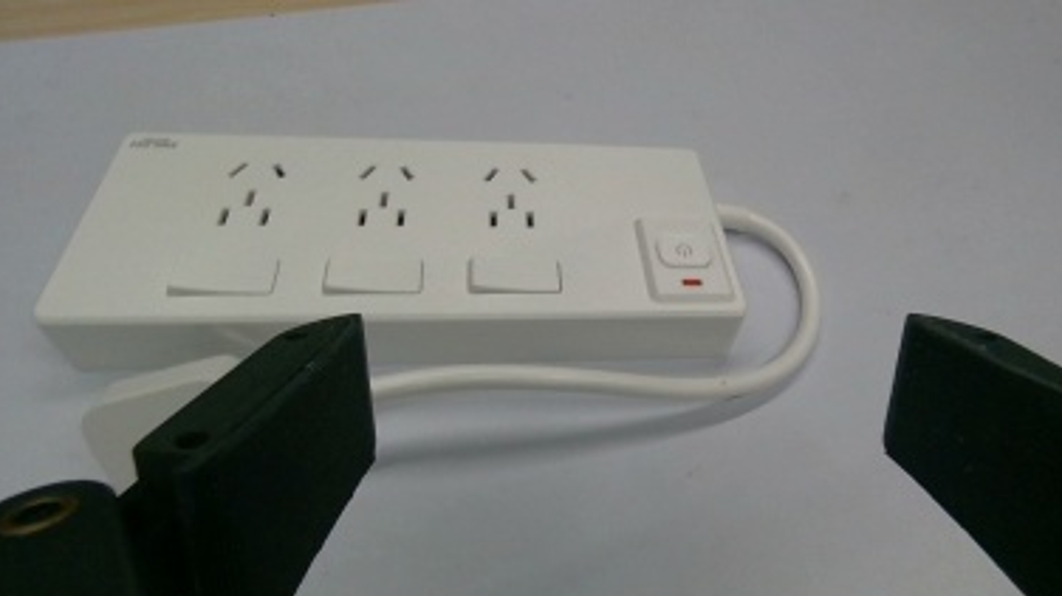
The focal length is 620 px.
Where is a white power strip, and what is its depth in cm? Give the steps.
Position in the image: (385, 241)
Opposite edges: (66, 251), (727, 251)
Span in the image = 727 - 66 = 661 px
True span ≈ 21.0 cm
Depth = focal length × true span / span in the image = 620 × 21.0 / 661 = 19.7 cm
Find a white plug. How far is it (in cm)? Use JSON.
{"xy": [131, 410], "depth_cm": 14.6}
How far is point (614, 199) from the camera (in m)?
0.226
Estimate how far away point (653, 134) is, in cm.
29.3
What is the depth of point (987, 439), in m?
0.081
